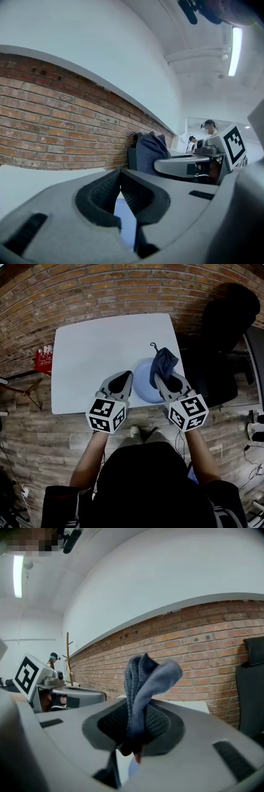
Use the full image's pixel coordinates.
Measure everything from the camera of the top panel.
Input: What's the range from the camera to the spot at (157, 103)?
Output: Roughly 103.0 centimeters from the viewpoint.
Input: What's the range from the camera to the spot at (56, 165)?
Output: Roughly 36.2 centimeters from the viewpoint.
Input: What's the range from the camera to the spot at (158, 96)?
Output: Roughly 104.0 centimeters from the viewpoint.
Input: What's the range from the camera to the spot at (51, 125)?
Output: Roughly 32.6 centimeters from the viewpoint.
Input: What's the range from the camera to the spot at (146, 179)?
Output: Roughly 7.9 centimeters from the viewpoint.
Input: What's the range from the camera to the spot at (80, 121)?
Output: Roughly 47.1 centimeters from the viewpoint.
